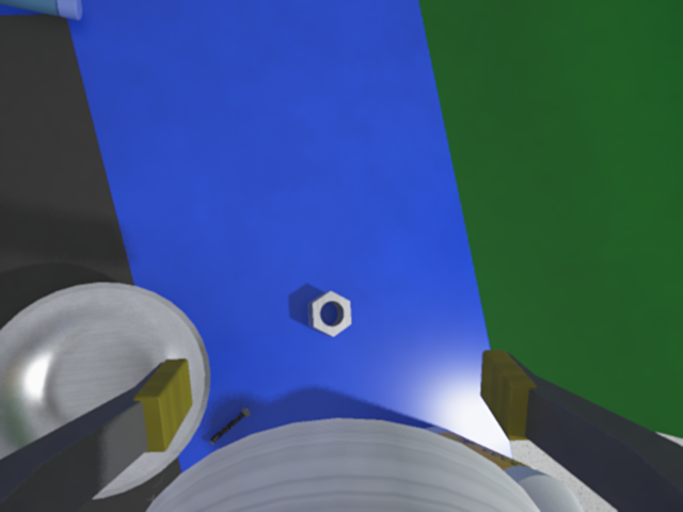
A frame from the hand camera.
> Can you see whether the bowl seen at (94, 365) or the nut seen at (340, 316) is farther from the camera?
nut
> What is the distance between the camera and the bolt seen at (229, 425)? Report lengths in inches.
10.0
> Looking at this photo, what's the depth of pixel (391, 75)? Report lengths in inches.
13.0
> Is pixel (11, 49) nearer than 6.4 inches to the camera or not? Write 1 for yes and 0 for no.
0
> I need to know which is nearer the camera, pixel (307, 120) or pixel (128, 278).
pixel (128, 278)
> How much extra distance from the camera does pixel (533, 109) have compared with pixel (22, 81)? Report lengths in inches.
12.5
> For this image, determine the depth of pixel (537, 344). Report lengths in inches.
24.3
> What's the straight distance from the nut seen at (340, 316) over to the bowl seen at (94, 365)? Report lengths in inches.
5.8
